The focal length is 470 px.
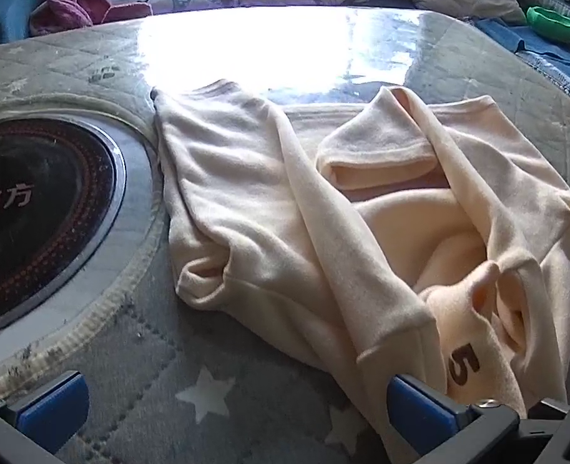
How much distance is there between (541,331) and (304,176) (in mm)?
133

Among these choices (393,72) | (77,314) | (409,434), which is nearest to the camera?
(409,434)

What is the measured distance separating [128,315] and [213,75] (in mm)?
265

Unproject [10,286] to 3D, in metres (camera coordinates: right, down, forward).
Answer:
(-0.146, 0.028, 0.217)

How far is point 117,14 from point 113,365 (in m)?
1.36

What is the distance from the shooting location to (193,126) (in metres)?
0.30

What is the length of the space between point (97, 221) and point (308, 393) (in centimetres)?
15.8

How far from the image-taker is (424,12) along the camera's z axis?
612mm

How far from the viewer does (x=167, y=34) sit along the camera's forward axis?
48.2 centimetres

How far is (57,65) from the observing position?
16.54 inches

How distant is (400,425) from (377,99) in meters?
0.24

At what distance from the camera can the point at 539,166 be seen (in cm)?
30.9

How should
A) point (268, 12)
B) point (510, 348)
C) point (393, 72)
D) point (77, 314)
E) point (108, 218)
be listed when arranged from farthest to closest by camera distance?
point (268, 12), point (393, 72), point (108, 218), point (77, 314), point (510, 348)

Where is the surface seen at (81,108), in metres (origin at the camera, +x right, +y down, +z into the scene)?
(-0.170, -0.108, 0.360)

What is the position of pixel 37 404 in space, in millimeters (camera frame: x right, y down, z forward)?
(-61, 42, 98)

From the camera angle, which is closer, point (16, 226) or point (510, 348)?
point (510, 348)

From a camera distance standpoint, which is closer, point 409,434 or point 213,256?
point 409,434

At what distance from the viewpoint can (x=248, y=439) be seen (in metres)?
0.17

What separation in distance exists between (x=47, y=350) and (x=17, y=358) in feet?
0.05

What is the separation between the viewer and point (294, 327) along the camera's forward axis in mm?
195

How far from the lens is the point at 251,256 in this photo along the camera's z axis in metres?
0.20

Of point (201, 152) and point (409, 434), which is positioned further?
point (201, 152)

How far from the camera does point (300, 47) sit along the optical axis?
0.46 metres
